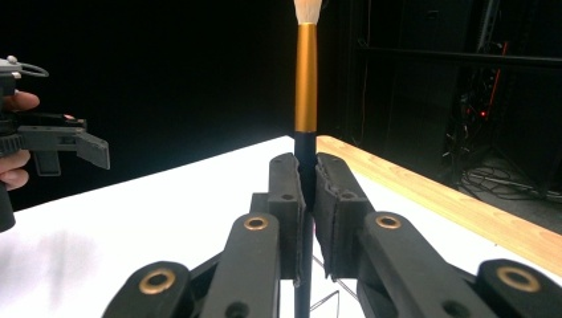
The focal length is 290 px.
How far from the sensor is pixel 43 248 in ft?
1.093

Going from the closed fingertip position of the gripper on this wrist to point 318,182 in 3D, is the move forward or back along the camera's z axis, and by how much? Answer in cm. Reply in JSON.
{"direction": "back", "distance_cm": 2.4}

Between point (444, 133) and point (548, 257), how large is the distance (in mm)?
1257

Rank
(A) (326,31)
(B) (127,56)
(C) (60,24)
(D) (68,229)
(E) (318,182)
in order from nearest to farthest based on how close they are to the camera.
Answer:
(E) (318,182) → (D) (68,229) → (C) (60,24) → (B) (127,56) → (A) (326,31)

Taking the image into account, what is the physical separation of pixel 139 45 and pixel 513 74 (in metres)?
1.834

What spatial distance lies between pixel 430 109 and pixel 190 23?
3.784 ft

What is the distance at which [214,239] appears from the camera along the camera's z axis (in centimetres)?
33.7

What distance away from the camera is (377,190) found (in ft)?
1.341

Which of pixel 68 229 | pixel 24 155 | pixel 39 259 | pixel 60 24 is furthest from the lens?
pixel 60 24

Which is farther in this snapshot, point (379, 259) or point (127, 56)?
point (127, 56)

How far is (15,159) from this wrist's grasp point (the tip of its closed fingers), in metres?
0.291

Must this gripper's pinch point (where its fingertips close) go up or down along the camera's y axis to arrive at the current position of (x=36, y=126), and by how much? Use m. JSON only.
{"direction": "up", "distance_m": 0.036}

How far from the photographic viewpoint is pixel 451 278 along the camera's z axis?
5.0 cm

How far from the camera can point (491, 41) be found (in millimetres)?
1604

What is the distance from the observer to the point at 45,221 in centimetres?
37.6

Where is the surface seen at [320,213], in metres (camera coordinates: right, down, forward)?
(0.012, 0.016, 0.086)

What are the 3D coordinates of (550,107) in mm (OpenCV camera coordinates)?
(1228, -231, 1301)

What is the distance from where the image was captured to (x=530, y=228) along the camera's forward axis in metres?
0.345

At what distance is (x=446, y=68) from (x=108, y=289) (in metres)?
1.482

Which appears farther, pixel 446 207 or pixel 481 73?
pixel 481 73

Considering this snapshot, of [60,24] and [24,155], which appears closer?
[24,155]

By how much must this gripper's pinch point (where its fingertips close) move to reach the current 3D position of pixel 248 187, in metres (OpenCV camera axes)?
(-0.057, 0.037, 0.324)

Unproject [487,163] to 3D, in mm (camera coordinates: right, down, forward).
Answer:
(1331, 31, 1841)

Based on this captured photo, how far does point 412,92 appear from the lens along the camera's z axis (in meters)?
1.428

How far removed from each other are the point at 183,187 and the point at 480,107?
1.896 meters

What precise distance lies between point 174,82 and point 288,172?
3.097ft

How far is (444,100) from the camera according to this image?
136.0 centimetres
